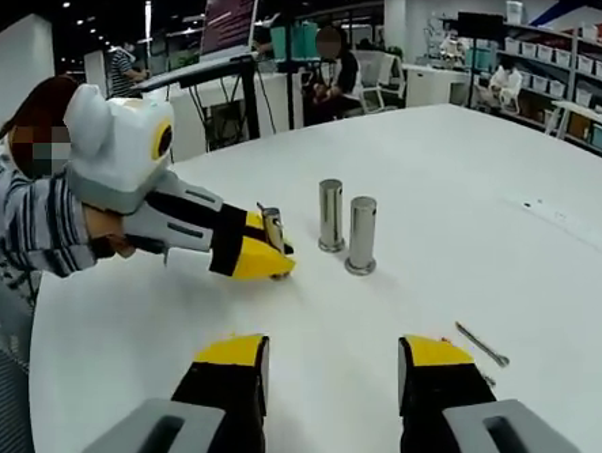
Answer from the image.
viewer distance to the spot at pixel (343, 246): 266 mm.
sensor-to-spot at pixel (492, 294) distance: 195 mm.
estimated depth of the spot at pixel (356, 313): 201 mm.
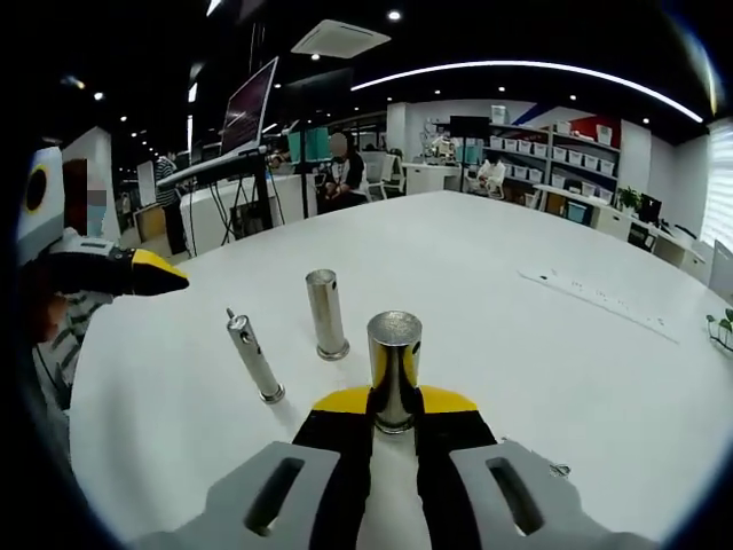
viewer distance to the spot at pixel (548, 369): 147 mm.
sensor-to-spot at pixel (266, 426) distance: 115 mm.
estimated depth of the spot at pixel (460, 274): 286 mm.
